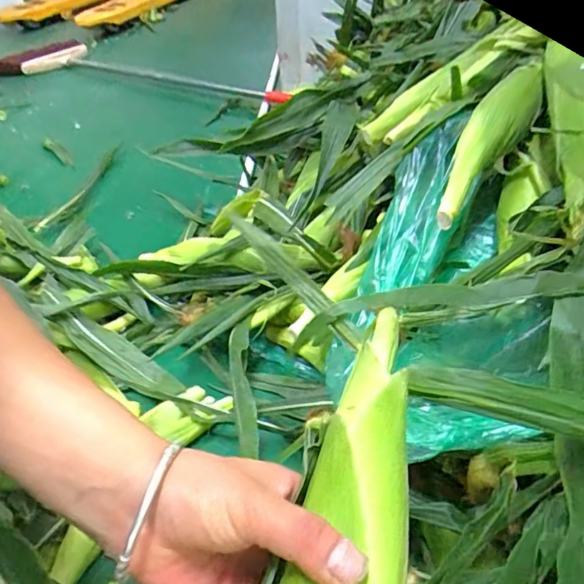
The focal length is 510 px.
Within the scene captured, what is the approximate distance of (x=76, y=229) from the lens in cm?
89.5

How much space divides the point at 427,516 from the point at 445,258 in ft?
0.793

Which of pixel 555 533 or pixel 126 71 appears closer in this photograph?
pixel 555 533

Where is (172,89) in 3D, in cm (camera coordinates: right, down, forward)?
(-33.8, -57.6, 145.3)

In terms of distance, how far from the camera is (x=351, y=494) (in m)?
0.244

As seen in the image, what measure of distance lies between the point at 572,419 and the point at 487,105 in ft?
0.968

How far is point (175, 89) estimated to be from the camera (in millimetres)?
1447

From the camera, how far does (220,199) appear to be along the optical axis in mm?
971

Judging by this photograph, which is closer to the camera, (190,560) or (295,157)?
(190,560)

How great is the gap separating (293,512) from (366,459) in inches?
2.00

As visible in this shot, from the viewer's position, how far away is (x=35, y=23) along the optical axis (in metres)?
2.075

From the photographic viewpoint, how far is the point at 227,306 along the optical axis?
2.196 ft

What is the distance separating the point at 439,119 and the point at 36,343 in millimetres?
433

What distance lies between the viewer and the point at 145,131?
1.474 m

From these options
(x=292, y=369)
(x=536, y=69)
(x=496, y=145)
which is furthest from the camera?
(x=292, y=369)

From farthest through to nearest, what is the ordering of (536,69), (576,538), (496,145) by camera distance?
(536,69), (496,145), (576,538)

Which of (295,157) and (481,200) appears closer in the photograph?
(481,200)

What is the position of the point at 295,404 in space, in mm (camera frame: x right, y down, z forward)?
(4, 113, 515)

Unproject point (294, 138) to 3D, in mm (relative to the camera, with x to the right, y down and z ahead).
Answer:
(4, -255, 851)

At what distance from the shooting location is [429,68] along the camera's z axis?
664 mm

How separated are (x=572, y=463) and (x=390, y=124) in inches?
16.87

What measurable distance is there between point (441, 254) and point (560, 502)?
24.3 cm

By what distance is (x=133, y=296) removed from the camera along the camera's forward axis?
71.4cm
